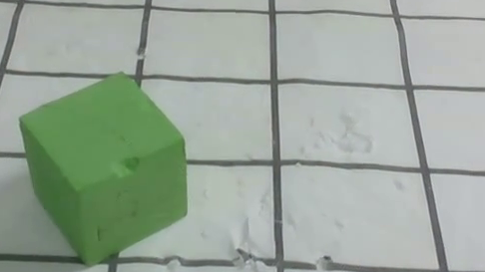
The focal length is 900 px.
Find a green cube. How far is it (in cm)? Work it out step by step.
Position in the image: (104, 141)
Edges: (71, 95), (147, 236)
Span in pixels = √((147 − 71)² + (236 − 95)²) = 160 px
Real span ≈ 4.7 cm
Distance from the camera = focal length × real span / span in pixels = 900 × 4.7 / 160 = 26.4 cm
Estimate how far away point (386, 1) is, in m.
0.36
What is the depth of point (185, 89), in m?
0.32
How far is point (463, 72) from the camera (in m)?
0.33
